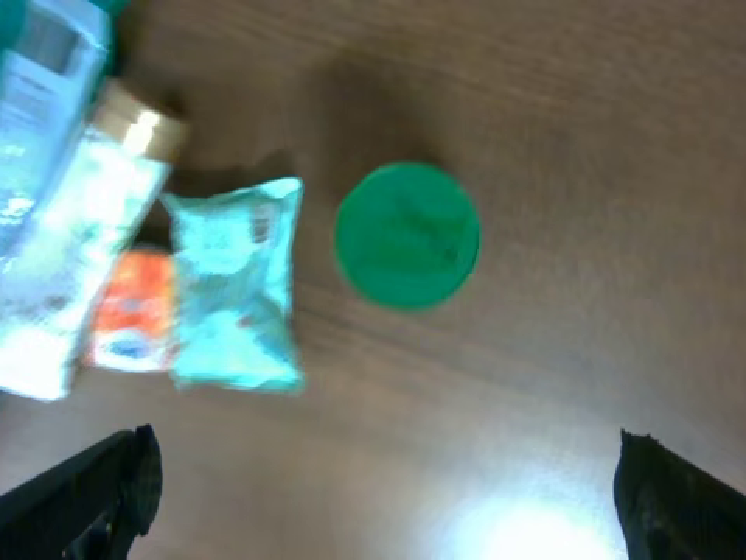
<question>how much sideways and how much vertical for the gripper to target the green lid located at (407,220)
(in mm)</question>
<answer>The alignment correction needed for the green lid located at (407,220) in the gripper frame is 14 millimetres to the right and 2 millimetres up.</answer>
<question>How far ahead of the fingertips is the green lid located at (407,220), measured along the gripper's pointing direction, in mm?</question>
<answer>Moving straight along its axis, the tool tip reaches the level of the green lid located at (407,220) after 142 millimetres.</answer>
